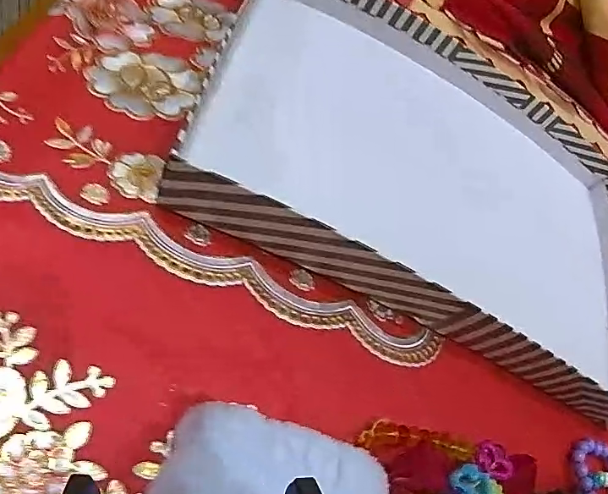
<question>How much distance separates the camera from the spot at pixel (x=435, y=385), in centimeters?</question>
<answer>That's 25.1 centimeters.</answer>
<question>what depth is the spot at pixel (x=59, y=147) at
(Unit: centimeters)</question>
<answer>Looks like 22.4 centimeters.</answer>
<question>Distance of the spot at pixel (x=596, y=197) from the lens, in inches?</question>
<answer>I'd estimate 16.5 inches.</answer>
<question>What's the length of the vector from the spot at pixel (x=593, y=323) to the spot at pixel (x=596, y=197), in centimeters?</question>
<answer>13.6 centimeters or so.</answer>
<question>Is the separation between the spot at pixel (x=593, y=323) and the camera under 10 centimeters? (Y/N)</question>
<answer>N</answer>
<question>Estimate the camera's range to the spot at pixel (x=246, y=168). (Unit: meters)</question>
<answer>I'd estimate 0.260 meters.</answer>
